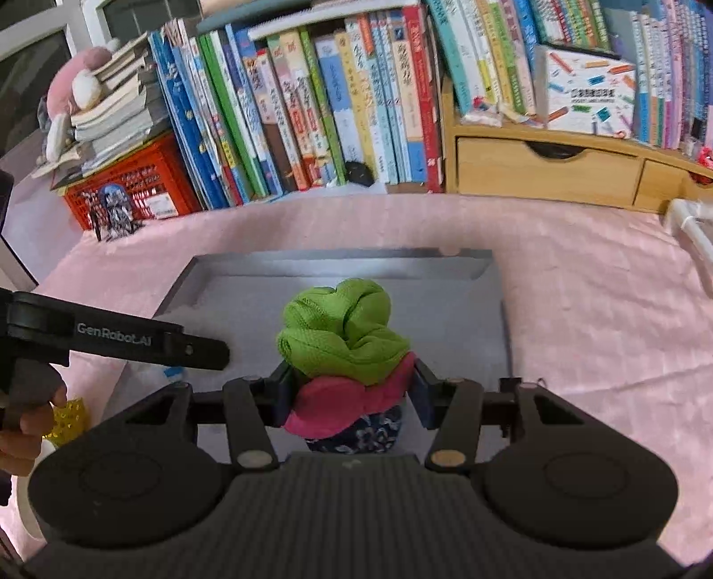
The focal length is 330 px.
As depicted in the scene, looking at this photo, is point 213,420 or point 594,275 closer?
point 213,420

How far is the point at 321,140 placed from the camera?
0.40 meters

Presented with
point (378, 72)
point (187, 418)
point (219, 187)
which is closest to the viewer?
point (187, 418)

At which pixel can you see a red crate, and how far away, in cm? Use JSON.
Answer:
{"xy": [134, 187], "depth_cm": 44.3}

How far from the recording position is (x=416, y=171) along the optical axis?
1.354 ft

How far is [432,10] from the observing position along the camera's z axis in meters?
0.26

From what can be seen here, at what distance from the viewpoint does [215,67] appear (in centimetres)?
33.2

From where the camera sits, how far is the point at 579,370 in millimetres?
198

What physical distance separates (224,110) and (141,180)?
0.18m

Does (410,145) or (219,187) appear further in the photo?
(219,187)

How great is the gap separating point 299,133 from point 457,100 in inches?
8.18

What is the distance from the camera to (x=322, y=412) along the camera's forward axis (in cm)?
11.5

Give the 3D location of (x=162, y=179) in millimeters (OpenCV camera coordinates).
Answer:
(-283, -156, 419)

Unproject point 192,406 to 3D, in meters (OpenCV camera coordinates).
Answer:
(-0.043, 0.033, 0.078)

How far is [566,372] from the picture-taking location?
20.1cm

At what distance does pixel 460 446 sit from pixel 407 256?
0.22m

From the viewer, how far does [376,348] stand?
4.95 inches

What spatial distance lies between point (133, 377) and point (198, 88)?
0.35 meters
